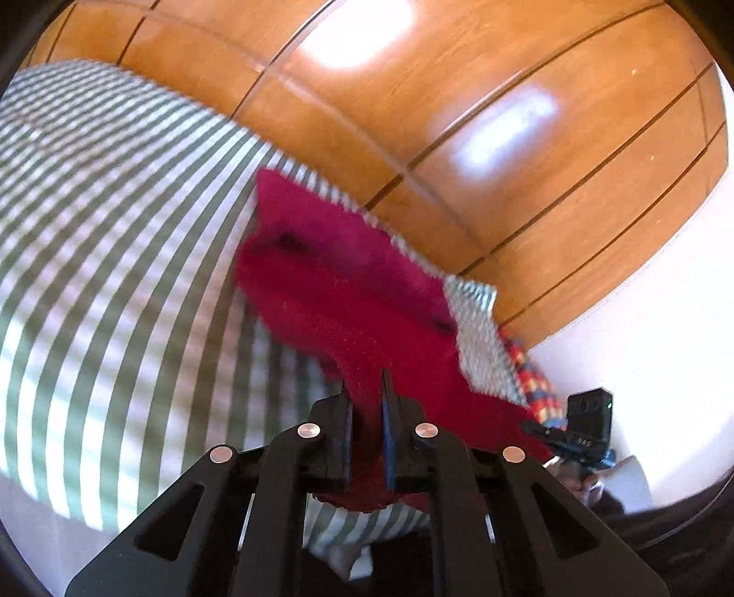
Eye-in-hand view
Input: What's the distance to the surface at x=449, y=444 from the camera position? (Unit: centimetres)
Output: Roughly 6.8 cm.
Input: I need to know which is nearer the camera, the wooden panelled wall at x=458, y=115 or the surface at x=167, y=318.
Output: The surface at x=167, y=318.
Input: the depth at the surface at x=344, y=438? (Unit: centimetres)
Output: Roughly 7.7 cm.
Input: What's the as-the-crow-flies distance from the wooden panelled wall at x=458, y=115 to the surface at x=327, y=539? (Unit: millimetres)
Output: Roughly 739 mm.
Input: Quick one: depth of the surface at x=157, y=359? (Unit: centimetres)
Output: Roughly 14.5 cm.
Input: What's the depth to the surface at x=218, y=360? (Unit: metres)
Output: Roughly 0.182 m.
